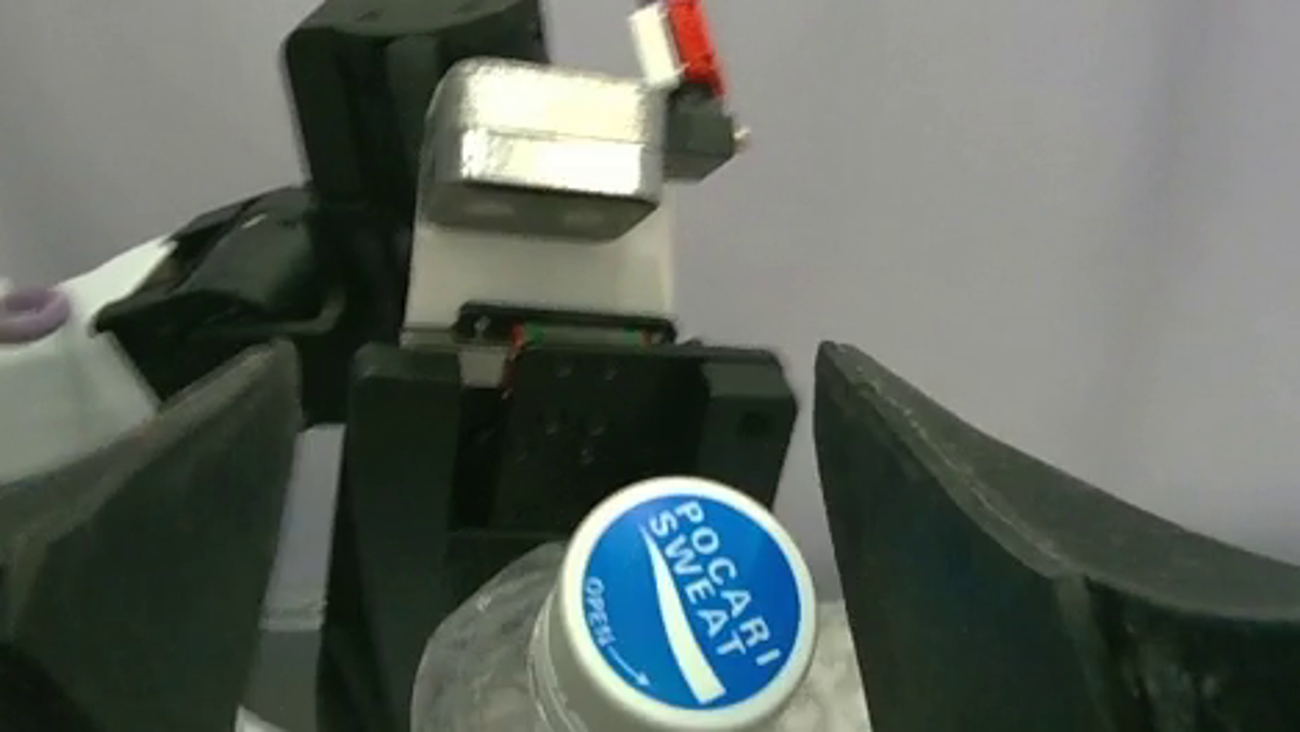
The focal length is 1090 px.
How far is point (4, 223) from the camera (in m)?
0.65
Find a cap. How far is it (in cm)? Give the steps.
Location: (680, 625)
Edge pixels: (551, 597), (797, 685)
Size in the image = √((797 - 551)² + (685 - 597)²) = 261 px
True size ≈ 2.8 cm
Depth = focal length × true size / size in the image = 1090 × 2.8 / 261 = 11.7 cm
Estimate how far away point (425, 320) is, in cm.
23.3
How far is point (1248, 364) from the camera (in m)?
0.72
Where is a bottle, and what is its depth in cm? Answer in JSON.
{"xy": [600, 700], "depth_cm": 11.3}
